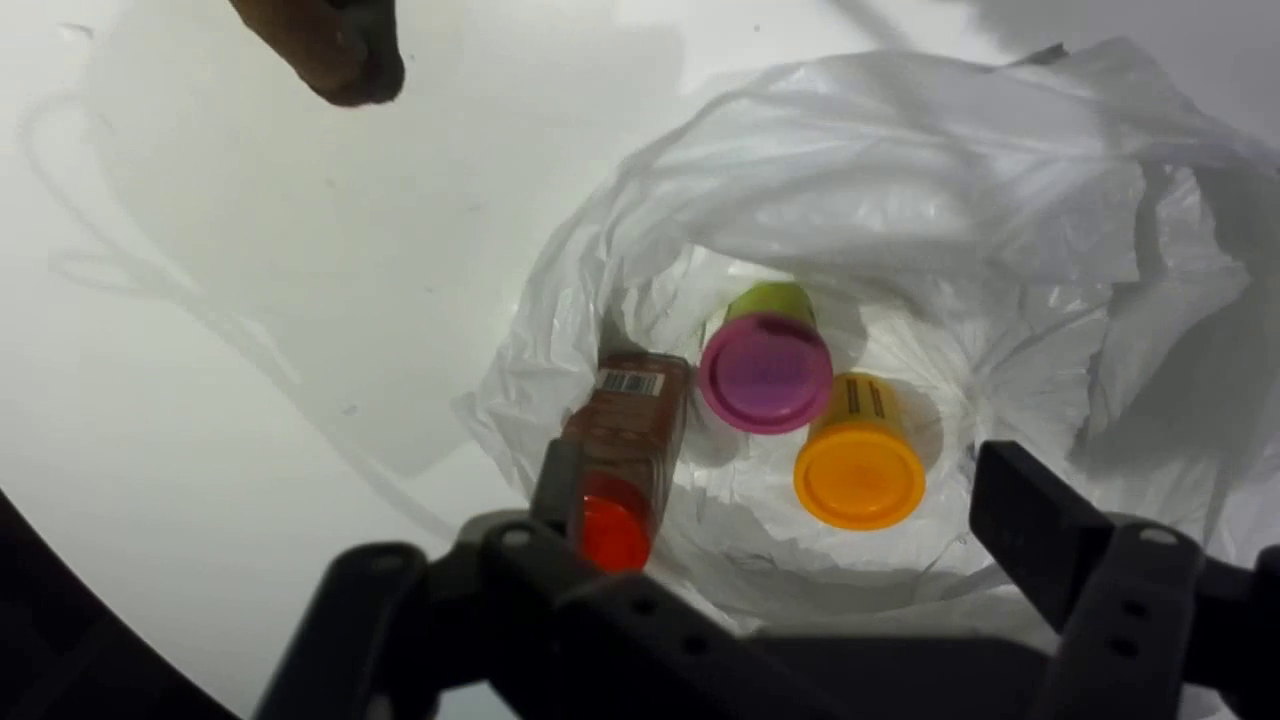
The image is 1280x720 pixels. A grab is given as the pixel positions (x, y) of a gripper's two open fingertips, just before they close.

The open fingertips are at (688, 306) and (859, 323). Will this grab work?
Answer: Yes

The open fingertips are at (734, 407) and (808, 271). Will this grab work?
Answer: No

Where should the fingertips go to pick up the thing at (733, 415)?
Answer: [[685, 333], [855, 353]]

